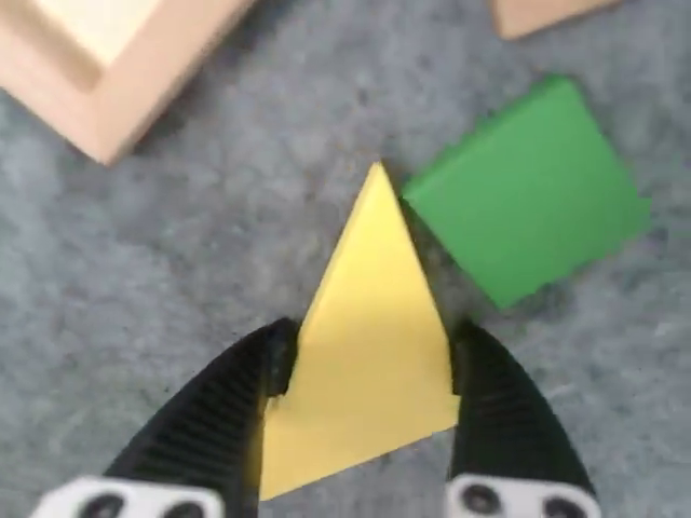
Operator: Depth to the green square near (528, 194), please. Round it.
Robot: It's 9 cm away.
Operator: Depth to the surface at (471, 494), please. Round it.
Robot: It's 7 cm away.
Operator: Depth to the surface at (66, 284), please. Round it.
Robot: It's 11 cm away.
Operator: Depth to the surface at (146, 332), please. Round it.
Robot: It's 12 cm away.
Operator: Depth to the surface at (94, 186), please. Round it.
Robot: It's 10 cm away.
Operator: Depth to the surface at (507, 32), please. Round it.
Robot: It's 9 cm away.
